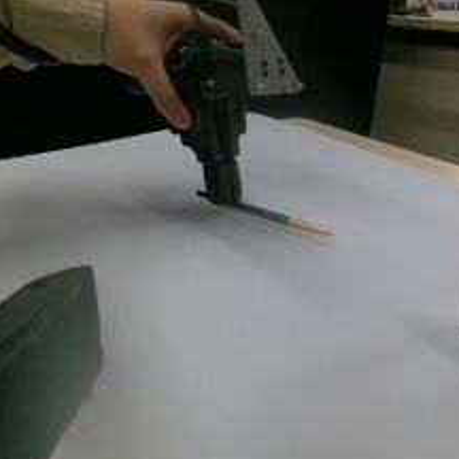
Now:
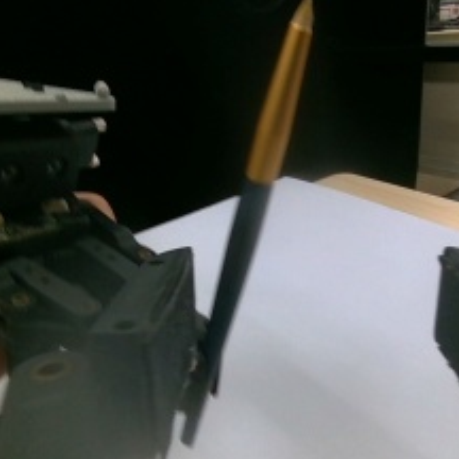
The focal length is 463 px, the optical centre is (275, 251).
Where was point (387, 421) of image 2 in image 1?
[310, 251]
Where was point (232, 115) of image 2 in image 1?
hidden
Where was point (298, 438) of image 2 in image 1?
[246, 257]
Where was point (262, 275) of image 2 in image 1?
hidden
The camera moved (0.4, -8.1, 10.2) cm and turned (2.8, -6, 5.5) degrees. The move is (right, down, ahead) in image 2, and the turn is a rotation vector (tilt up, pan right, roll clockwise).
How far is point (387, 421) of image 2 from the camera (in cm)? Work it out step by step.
Same point in image 1: (310, 251)
Lens distortion: small
Without the rotation = (310, 251) rotated by (-2.8, 6, -5.5) degrees = (360, 268)
Parallax in y = 268 − 421 = -153 px
Pixels from centre = 268 − 251 = 17 px
Depth = (focal length × move down − pixels from centre × move ahead) / parallax = (463 × (-8.1) − 17 × 10.2) / (-153) = (-3750.3 − 173.4) / (-153) = -3923.7 / (-153) = 25.6 cm
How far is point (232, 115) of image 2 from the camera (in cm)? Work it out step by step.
Same point in image 1: hidden, so can't triangulate
Depth ≈ 135.3 cm
